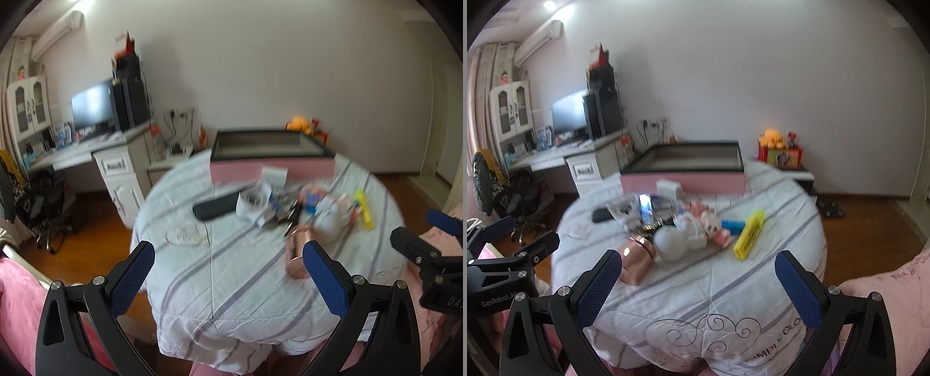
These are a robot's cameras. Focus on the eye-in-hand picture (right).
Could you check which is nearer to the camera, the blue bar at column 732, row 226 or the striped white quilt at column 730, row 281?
striped white quilt

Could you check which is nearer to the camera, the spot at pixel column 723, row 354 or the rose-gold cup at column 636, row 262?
spot at pixel column 723, row 354

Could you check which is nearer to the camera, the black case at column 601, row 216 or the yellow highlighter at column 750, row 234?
yellow highlighter

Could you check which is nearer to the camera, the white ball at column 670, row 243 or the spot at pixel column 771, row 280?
spot at pixel column 771, row 280

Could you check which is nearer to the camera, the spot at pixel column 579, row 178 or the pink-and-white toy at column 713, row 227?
pink-and-white toy at column 713, row 227

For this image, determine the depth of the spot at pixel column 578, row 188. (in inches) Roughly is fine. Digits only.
46

